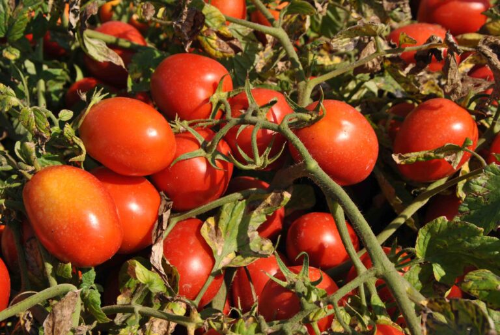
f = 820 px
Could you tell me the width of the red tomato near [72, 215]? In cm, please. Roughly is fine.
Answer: About 5 centimeters
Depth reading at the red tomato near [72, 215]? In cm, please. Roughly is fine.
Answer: About 49 centimeters
